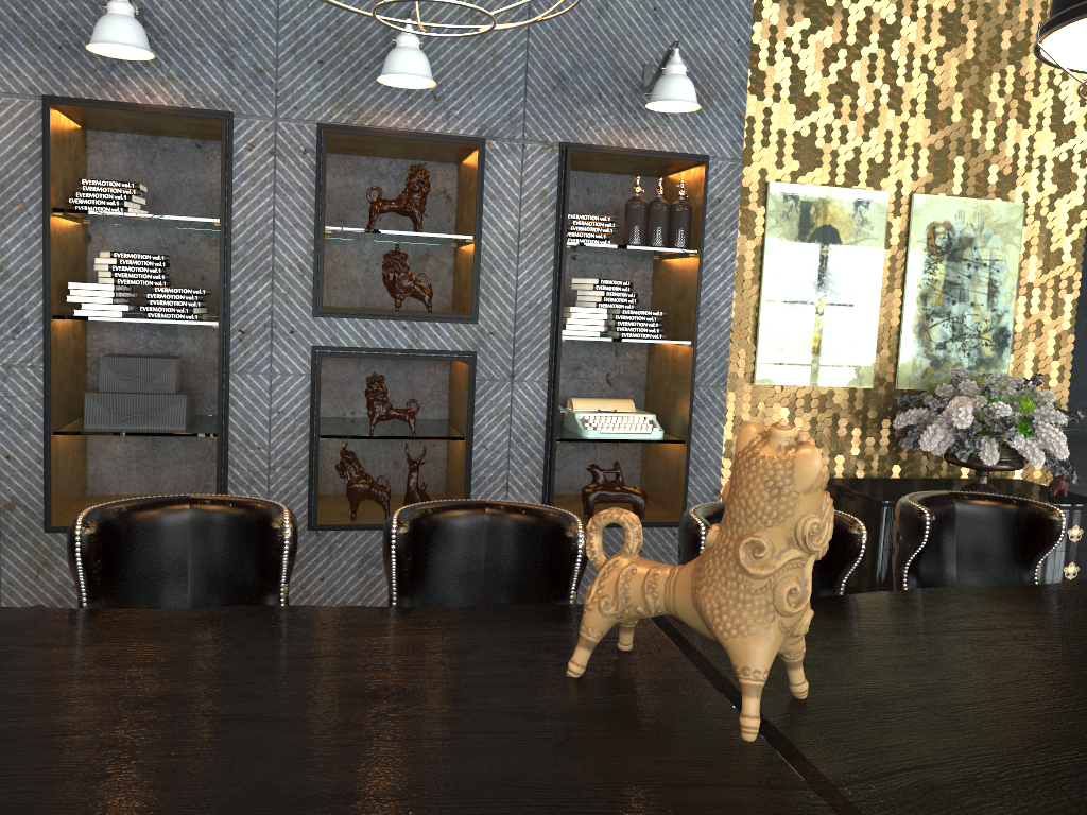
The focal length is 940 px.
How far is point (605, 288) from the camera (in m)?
4.666
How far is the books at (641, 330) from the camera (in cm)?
474.8
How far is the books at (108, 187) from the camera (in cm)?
413.8
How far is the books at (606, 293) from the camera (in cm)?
469.6
